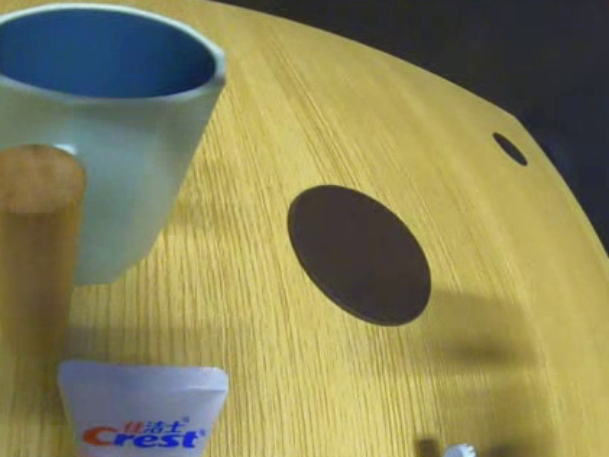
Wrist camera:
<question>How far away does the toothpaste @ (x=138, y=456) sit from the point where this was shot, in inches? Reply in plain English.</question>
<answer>The toothpaste @ (x=138, y=456) has a depth from the camera of 4.2in.</answer>
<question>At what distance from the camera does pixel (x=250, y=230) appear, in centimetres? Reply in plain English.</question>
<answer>The camera is separated from pixel (x=250, y=230) by 23.4cm.</answer>
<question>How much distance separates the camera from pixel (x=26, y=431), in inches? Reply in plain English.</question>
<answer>The depth of pixel (x=26, y=431) is 4.8in.</answer>
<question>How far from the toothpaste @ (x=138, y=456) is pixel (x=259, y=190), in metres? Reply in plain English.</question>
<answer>From pixel (x=259, y=190) to the toothpaste @ (x=138, y=456) it is 0.180m.</answer>
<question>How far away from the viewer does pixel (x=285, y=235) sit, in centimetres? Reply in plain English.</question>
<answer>Pixel (x=285, y=235) has a depth from the camera of 24.3cm.</answer>
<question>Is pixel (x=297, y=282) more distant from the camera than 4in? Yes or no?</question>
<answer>yes</answer>
